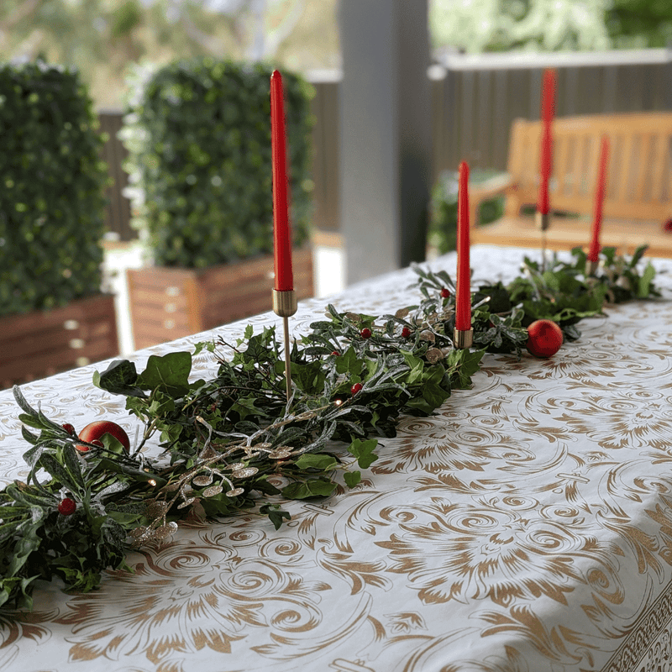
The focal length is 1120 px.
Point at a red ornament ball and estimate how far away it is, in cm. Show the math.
Pixel: (102, 430)
Endpoints: (79, 433), (128, 435)
Span in the image = sqrt((128 - 79)^2 + (435 - 433)^2) = 49 px
Real span: about 5.3 cm
Distance from the camera = focal length * real span / span in the image = 1120 * 5.3 / 49 = 121.1 cm
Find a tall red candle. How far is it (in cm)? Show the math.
Pixel: (280, 187)
Endpoints: (275, 70), (284, 290)
Span in the image = sqrt((284 - 275)^2 + (290 - 70)^2) = 220 px
Real span: about 23.3 cm
Distance from the camera = focal length * real span / span in the image = 1120 * 23.3 / 220 = 118.6 cm
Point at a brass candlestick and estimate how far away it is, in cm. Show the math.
Pixel: (286, 312)
Endpoints: (284, 291), (288, 400)
Span in the image = sqrt((288 - 284)^2 + (400 - 291)^2) = 109 px
Real span: about 12.0 cm
Distance from the camera = focal length * real span / span in the image = 1120 * 12.0 / 109 = 123.3 cm
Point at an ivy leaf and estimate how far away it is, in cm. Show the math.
Pixel: (309, 489)
Endpoints: (282, 492), (335, 485)
Span in the image = sqrt((335 - 282)^2 + (492 - 485)^2) = 53 px
Real span: about 5.4 cm
Distance from the camera = focal length * real span / span in the image = 1120 * 5.4 / 53 = 114.1 cm
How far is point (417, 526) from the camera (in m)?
1.096
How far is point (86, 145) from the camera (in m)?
3.443
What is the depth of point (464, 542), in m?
1.071
